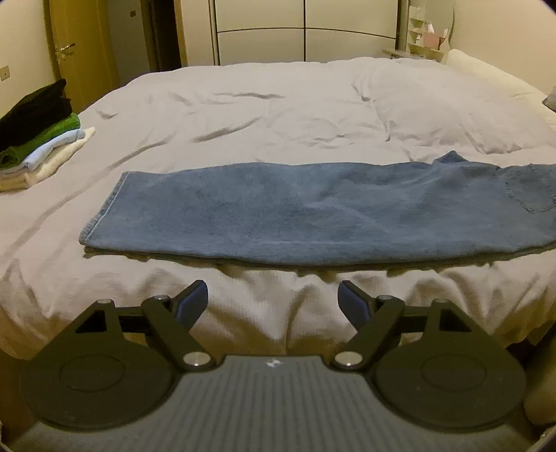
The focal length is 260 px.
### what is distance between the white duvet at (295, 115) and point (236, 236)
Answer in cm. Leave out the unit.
46.0

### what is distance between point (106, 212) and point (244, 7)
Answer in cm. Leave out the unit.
227.9

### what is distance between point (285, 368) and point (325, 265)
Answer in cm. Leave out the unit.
21.4

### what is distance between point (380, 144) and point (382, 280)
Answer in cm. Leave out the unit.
38.2

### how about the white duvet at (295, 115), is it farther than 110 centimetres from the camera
no

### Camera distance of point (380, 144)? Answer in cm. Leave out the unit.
53.0

